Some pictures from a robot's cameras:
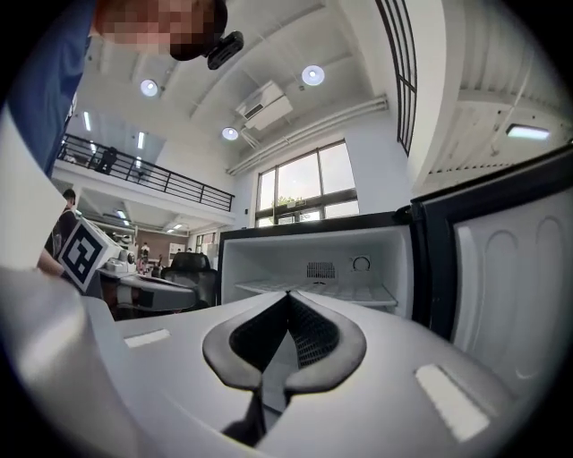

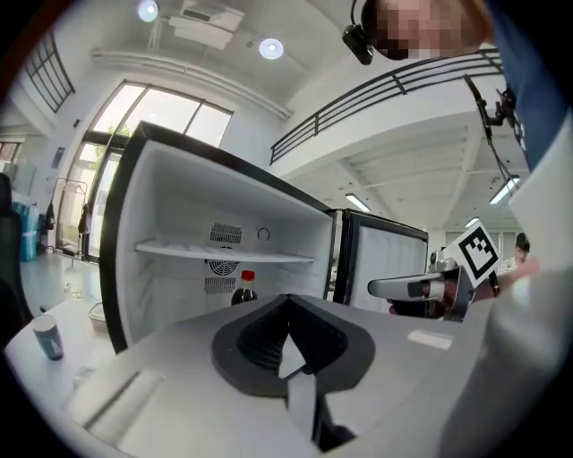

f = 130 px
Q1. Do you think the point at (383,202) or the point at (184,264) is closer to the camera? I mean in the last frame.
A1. The point at (184,264).

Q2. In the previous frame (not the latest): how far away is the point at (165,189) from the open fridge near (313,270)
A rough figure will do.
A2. Around 5.1 metres, point to point.

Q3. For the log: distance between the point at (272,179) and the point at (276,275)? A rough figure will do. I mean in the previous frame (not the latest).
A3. That's roughly 4.9 metres.

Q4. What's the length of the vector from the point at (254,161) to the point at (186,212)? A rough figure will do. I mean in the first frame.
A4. Around 3.1 metres, point to point.

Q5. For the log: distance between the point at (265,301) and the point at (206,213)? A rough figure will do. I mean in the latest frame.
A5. Just about 0.3 metres.

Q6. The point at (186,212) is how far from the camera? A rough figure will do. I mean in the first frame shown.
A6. Looks like 4.0 metres.

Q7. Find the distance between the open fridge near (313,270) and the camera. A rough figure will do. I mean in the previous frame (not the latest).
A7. Around 0.4 metres.

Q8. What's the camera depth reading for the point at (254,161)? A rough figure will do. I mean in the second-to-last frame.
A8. I'd estimate 5.0 metres.

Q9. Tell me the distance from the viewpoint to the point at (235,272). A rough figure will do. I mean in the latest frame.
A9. It's about 0.4 metres away.

